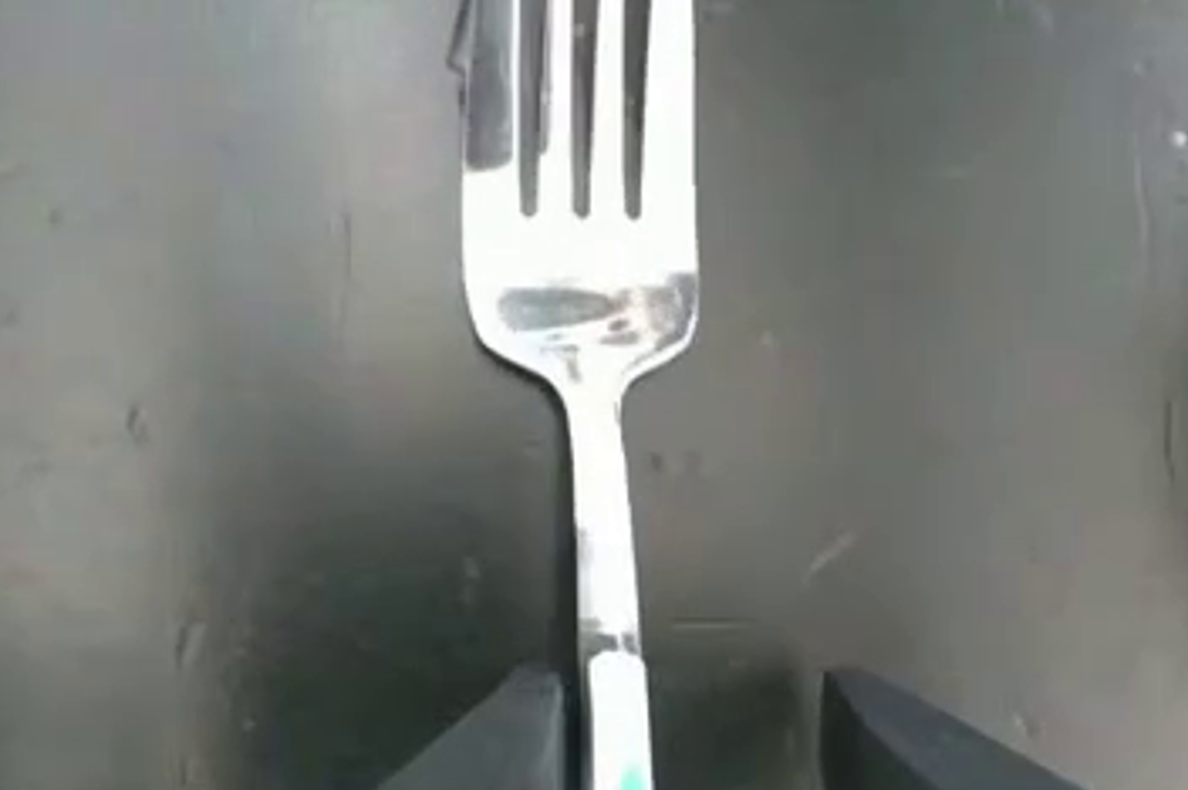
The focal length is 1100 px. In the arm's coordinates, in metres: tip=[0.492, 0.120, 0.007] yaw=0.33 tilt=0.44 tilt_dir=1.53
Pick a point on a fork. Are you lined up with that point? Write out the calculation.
Fork: pixel (592, 319)
Going straight down, the gripper lands at: (703, 724)
Gap right in the image ~ -0.012 m
Gap up in the image ~ 0.040 m
Image right, in the arm's axes = (cos(yaw), sin(yaw)) = (cos(0.33), sin(0.33)) = (0.946, 0.324)
Image up, in the arm's axes = (-sin(yaw), cos(yaw)) = (-0.324, 0.946)
Move = gap right * image right + gap up * image up = -0.012 * (0.946, 0.324) + 0.040 * (-0.324, 0.946) = (-0.024, 0.034) m
Goal = tip + move = (0.492, 0.120) + (-0.024, 0.034) = (0.468, 0.154) m
Length of the move = sqrt((-0.024)**2 + 0.034**2) = 0.042 m
Lined up (within 0.02 m)? 0.042 >= 0.02, so no
